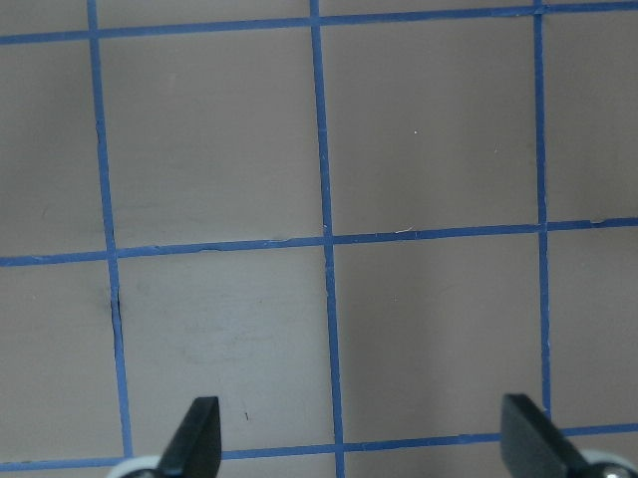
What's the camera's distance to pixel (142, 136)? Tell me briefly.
I'd estimate 19.8 in.

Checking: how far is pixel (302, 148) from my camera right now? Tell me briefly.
Depth: 20.0 in.

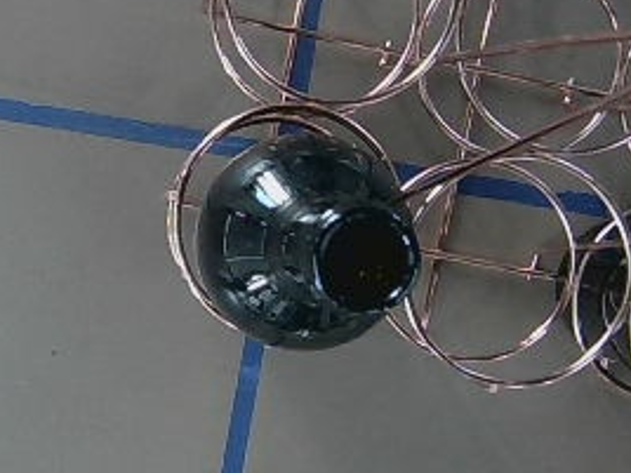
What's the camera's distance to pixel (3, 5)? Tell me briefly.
I'd estimate 19.4 in.

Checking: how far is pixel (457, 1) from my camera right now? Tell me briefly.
Depth: 17.1 in.

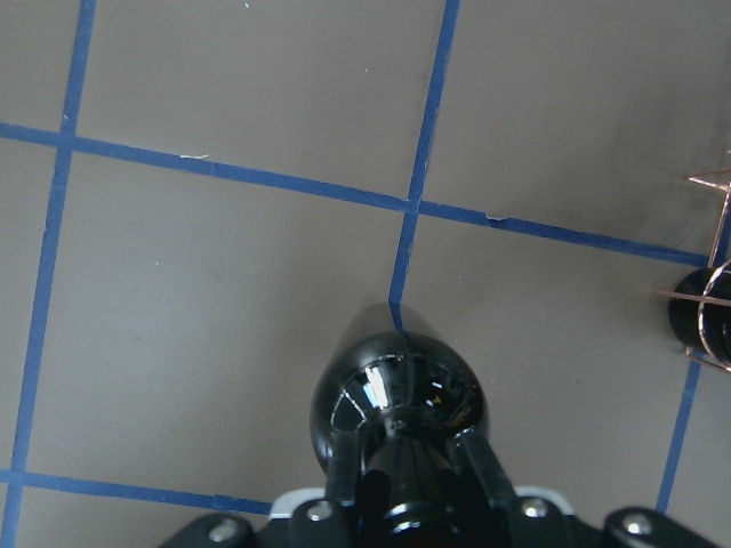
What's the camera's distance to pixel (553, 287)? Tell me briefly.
I'd estimate 15.7 in.

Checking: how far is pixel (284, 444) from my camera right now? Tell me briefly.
Depth: 15.3 in.

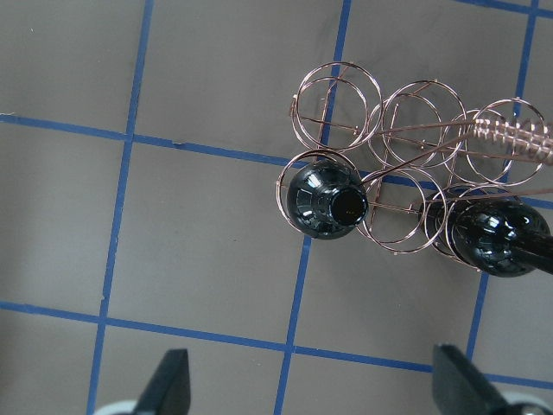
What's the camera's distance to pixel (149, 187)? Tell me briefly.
I'd estimate 20.0 in.

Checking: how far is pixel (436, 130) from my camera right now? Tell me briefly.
Depth: 20.1 in.

